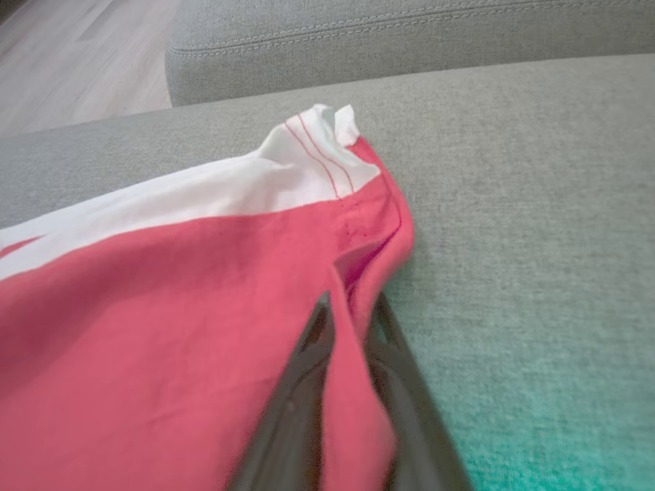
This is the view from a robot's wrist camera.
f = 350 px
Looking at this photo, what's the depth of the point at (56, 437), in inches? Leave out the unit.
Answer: 3.6
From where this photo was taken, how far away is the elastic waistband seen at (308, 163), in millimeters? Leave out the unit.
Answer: 129
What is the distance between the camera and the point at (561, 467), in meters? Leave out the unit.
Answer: 0.072
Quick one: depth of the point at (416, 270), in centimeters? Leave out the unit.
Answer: 11.0
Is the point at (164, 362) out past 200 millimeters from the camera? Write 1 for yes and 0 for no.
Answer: 0
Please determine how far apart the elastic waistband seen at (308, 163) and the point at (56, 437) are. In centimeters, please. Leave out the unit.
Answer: 11.1
